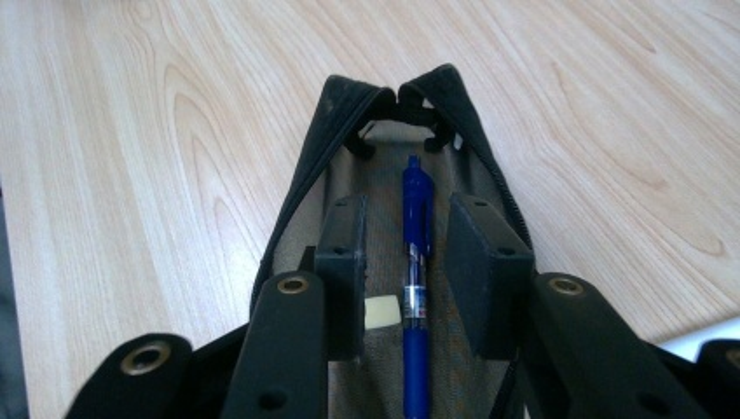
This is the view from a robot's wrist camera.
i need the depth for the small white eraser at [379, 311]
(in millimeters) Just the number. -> 189
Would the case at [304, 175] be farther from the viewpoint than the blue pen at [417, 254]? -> No
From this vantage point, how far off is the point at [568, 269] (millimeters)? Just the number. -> 193
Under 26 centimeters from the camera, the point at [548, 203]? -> Yes
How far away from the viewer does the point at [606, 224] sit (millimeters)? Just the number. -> 201
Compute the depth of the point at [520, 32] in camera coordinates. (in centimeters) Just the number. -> 25.2
